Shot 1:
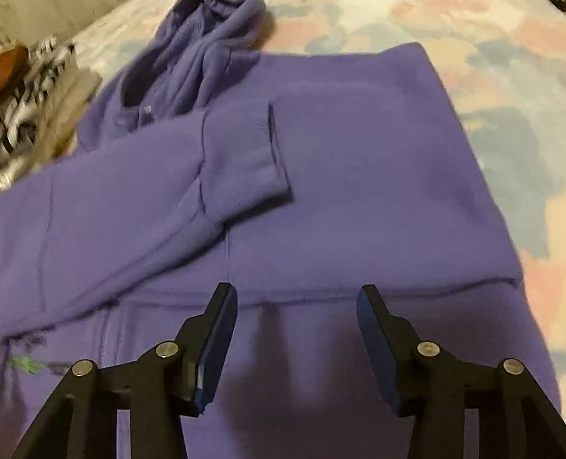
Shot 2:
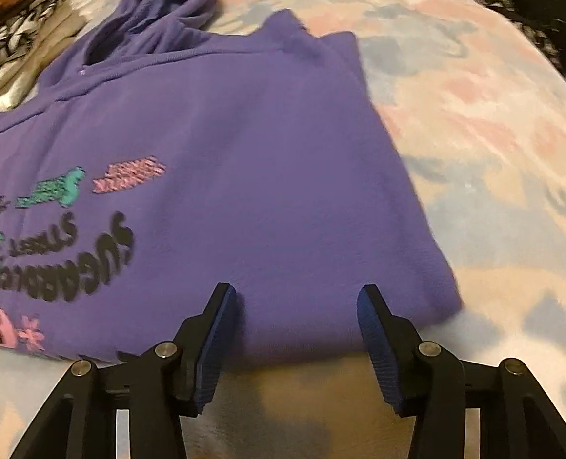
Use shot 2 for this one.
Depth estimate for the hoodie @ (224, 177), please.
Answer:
The hoodie @ (224, 177) sits about 0.160 m away.
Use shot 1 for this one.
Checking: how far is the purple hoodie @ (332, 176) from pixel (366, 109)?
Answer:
It's about 0.049 m.
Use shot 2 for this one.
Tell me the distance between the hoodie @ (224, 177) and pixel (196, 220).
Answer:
I get 0.028 m.
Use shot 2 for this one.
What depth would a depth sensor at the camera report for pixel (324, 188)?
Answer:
I'd say 0.151 m.
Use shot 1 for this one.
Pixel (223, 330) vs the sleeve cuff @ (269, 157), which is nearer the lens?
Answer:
That's pixel (223, 330).
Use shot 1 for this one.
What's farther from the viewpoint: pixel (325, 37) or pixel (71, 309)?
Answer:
It would be pixel (325, 37).
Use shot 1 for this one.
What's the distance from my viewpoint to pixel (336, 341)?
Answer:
Maybe 0.118 m.
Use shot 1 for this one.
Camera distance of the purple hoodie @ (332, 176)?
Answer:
The purple hoodie @ (332, 176) sits about 0.145 m away.
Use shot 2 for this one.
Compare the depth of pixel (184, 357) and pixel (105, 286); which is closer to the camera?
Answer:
Pixel (184, 357) is closer.
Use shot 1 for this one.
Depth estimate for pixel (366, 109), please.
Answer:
Roughly 0.156 m.
